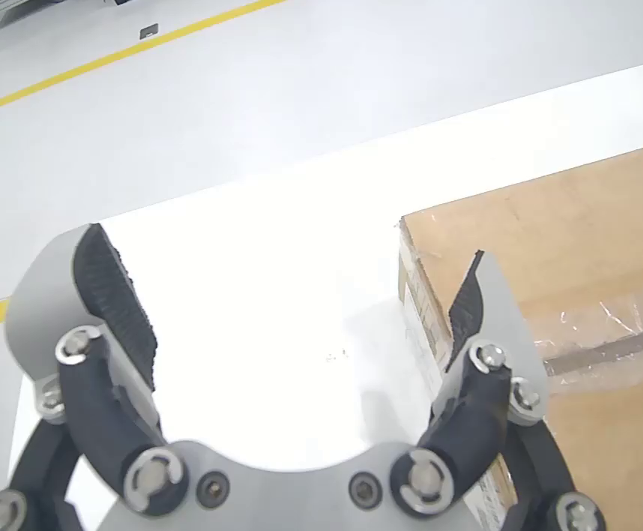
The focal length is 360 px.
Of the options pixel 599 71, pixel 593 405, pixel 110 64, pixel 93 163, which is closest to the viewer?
pixel 593 405

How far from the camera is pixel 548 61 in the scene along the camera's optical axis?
4.311 ft

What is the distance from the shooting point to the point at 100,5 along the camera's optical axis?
210.0 cm

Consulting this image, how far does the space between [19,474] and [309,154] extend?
1.318 meters

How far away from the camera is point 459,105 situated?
1291 mm

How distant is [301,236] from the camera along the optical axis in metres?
0.458

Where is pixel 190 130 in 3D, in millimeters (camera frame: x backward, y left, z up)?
(-1471, 564, 583)

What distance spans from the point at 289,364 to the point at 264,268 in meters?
0.121

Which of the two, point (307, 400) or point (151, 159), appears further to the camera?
point (151, 159)

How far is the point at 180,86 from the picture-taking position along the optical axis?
5.264 ft

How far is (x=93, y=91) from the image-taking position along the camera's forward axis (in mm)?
1711

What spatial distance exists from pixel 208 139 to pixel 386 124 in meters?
0.719

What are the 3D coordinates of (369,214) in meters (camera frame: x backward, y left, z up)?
(-0.457, -0.060, 0.064)

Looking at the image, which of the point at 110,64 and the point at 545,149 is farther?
the point at 110,64

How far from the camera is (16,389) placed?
1097mm

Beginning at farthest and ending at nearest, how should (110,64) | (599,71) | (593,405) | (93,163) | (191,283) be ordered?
(110,64), (93,163), (599,71), (191,283), (593,405)

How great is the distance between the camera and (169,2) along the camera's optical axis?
1.955 metres

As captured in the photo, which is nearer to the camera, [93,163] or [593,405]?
[593,405]

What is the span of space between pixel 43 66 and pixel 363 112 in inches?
80.45

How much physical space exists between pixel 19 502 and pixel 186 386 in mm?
363

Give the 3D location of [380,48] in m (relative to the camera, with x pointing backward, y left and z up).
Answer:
(-1.483, -0.257, 0.931)

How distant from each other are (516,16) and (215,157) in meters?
1.392

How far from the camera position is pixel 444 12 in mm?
1514
